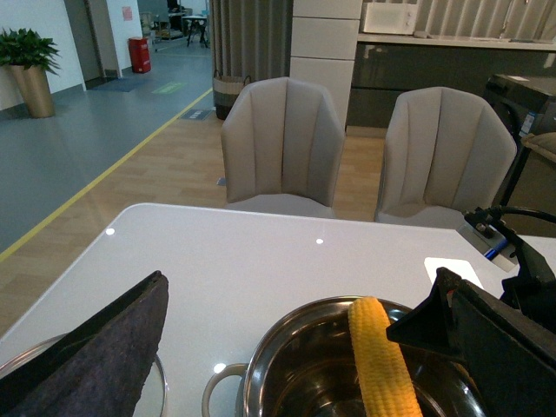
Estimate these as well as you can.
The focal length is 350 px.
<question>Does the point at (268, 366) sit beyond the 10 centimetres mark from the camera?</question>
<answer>yes</answer>
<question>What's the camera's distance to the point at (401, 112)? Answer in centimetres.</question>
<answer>121.1 centimetres</answer>
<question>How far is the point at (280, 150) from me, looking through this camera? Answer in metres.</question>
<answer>1.435 metres</answer>
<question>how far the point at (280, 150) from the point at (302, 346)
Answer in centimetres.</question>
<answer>113.7 centimetres</answer>
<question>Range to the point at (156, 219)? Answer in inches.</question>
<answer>31.9 inches</answer>
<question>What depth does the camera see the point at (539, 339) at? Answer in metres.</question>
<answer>0.073 metres</answer>
